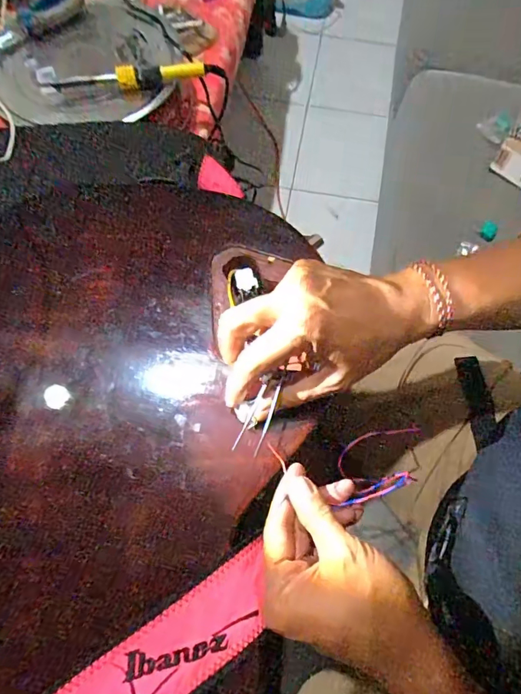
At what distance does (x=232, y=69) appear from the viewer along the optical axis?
789 mm

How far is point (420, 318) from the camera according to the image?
0.998ft

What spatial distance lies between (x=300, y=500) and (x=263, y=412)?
6.5 cm

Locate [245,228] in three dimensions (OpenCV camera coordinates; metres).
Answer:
(-0.012, -0.100, 0.395)

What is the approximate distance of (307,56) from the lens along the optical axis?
1519mm

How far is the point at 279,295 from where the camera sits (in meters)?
0.296

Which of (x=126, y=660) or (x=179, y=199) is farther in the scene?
(x=179, y=199)

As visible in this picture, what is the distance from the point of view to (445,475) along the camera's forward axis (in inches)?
18.02

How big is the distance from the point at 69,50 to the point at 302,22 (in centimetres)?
117.2

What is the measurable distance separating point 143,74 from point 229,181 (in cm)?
27.1

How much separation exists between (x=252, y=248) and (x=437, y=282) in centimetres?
15.7

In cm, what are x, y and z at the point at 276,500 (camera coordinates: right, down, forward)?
(1.2, 10.5, 30.6)

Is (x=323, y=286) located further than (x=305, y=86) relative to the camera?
No

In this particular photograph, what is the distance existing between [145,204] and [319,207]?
2.807ft

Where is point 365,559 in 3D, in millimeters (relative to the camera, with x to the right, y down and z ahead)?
(62, 125, 259)

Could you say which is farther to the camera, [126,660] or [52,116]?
[52,116]

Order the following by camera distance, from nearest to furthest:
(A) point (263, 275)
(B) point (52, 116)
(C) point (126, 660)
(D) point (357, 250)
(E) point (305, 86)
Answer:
(C) point (126, 660) < (A) point (263, 275) < (B) point (52, 116) < (D) point (357, 250) < (E) point (305, 86)

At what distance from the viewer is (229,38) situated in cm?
79.3

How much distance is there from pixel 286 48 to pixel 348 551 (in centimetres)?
158.6

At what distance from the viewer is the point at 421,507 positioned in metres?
0.470

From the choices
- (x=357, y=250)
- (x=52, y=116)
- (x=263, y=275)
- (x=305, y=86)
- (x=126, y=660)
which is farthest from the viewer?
(x=305, y=86)

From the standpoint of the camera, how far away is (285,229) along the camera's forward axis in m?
0.395

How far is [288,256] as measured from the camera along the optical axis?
388mm
